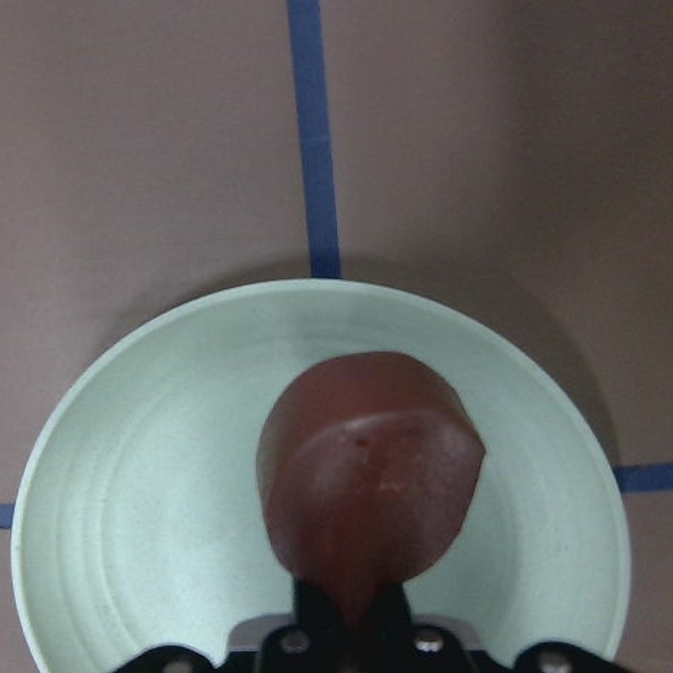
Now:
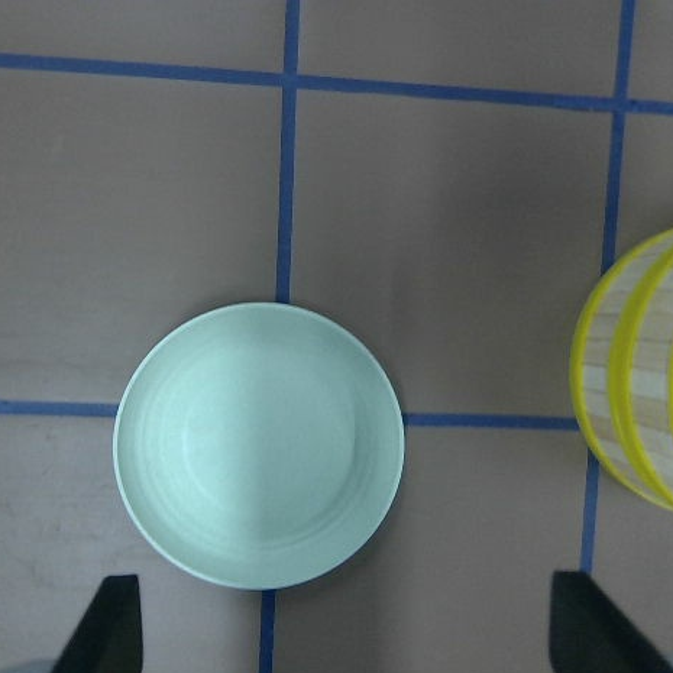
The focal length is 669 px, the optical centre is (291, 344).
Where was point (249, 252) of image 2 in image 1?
[239, 163]
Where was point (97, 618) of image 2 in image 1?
on the gripper
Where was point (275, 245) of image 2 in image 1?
[294, 137]
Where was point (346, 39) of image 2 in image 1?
out of view
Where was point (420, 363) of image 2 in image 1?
[653, 359]
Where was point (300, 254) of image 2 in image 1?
[352, 148]
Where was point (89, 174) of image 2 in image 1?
out of view
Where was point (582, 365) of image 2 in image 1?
out of view
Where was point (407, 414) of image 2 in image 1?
[628, 469]
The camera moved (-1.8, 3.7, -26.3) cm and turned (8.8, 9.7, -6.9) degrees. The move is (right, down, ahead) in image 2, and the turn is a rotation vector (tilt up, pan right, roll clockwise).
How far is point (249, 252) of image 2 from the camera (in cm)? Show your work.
Match in image 1: (239, 163)
Lens distortion: small
Corrected for the turn = (239, 163) rotated by (-8.8, -9.7, 6.9) degrees = (142, 255)
Shift in x = 142 − 249 = -107 px
Pixels from centre = 142 − 291 = -149 px
Depth = (focal length × move right − pixels from centre × move ahead) / shift = (669 × (-1.8) − (-149) × (-26.3)) / (-107) = (-1204.2 − 3918.7) / (-107) = -5122.9 / (-107) = 47.9 cm
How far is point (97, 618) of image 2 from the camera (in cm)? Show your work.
Match in image 1: it moves with the camera, so can't triangulate
Estimated depth ≈ 12.6 cm
